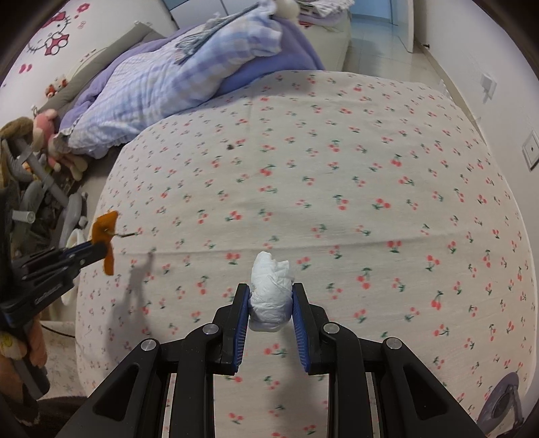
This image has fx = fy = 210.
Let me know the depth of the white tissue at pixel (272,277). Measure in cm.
It's about 11.4 cm away.
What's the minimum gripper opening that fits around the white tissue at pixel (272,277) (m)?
Maybe 0.023 m.
